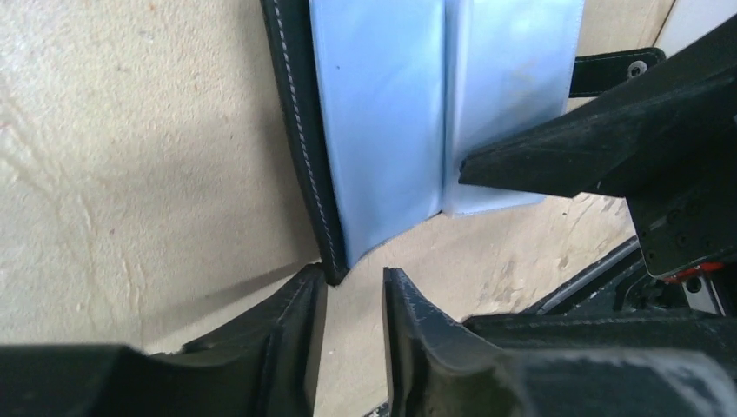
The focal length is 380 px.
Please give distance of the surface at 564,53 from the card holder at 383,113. 3 inches
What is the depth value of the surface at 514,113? 6 inches
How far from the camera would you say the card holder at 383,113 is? 5 inches
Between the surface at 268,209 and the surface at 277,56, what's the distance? 2 inches
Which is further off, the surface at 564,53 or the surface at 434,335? the surface at 564,53
